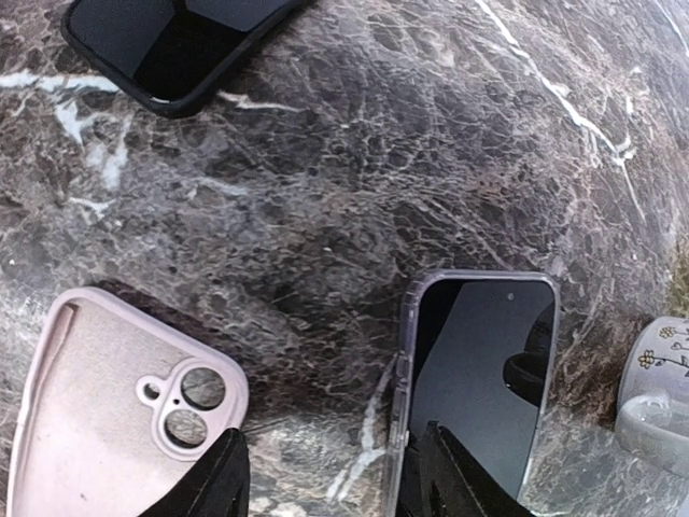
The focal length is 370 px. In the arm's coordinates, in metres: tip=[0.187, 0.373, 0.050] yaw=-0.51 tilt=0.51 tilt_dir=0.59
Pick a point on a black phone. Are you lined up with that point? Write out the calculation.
Black phone: at (168, 51)
Where the gripper would land: (311, 401)
Gap right in the image ≈ -0.052 m
Gap up in the image ≈ 0.124 m
Image right, in the arm's axes = (cos(yaw), sin(yaw)) = (cos(-0.51), sin(-0.51)) = (0.873, -0.488)
Image up, in the arm's axes = (-sin(yaw), cos(yaw)) = (0.488, 0.873)
Move = gap right × image right + gap up × image up = -0.052 × (0.873, -0.488) + 0.124 × (0.488, 0.873) = (0.015, 0.134) m
Goal = tip + move = (0.187, 0.373) + (0.015, 0.134) = (0.202, 0.507) m
Length of the move = √(0.015² + 0.134²) = 0.135 m
Lined up (within 0.02 m)? 0.135 ≥ 0.02, so no
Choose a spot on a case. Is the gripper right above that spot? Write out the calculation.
Case: at (97, 451)
Where the gripper would land: (311, 401)
Gap right in the image ≈ -0.085 m
Gap up in the image ≈ -0.021 m
Image right, in the arm's axes = (cos(yaw), sin(yaw)) = (cos(-0.51), sin(-0.51)) = (0.873, -0.488)
Image up, in the arm's axes = (-sin(yaw), cos(yaw)) = (0.488, 0.873)
Move = gap right × image right + gap up × image up = -0.085 × (0.873, -0.488) + (-0.021) × (0.488, 0.873) = (-0.084, 0.023) m
Goal = tip + move = (0.187, 0.373) + (-0.084, 0.023) = (0.103, 0.396) m
Length of the move = √((-0.084)² + 0.023²) = 0.087 m
Lined up (within 0.02 m)? 0.087 ≥ 0.02, so no
